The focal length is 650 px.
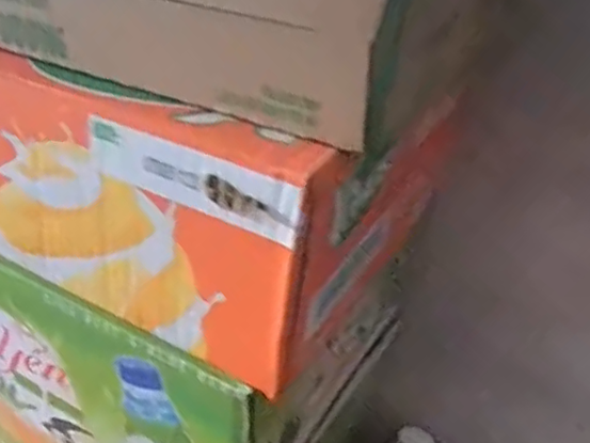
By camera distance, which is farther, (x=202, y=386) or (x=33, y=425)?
(x=33, y=425)

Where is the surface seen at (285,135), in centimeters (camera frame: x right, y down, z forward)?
(-0.5, -3.8, 29.1)

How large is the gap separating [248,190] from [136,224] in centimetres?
7.5

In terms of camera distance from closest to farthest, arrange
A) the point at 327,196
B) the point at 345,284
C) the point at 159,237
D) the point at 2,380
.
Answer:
the point at 327,196 < the point at 159,237 < the point at 345,284 < the point at 2,380

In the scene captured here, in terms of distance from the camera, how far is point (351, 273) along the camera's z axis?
1.254ft

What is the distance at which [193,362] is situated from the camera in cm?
34.5

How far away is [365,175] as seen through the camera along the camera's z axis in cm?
33.4

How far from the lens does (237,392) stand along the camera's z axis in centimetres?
33.5

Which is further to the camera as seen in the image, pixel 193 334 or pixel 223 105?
pixel 193 334

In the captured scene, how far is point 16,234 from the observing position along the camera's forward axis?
1.245 feet

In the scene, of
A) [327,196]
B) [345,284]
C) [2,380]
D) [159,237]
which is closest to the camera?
[327,196]

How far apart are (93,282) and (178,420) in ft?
0.31

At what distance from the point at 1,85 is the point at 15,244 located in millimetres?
104

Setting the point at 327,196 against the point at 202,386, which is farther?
the point at 202,386

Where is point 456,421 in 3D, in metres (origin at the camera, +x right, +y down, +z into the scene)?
(0.140, 0.178, 0.600)

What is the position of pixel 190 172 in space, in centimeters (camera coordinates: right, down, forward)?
(-4.9, -2.3, 29.6)

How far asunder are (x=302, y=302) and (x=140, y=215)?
9.2cm

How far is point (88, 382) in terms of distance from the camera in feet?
1.30

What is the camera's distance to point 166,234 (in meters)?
0.32

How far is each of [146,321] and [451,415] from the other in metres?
0.35

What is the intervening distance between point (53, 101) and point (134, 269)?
0.10m

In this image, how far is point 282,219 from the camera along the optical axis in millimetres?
279

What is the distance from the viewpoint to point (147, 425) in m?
0.38
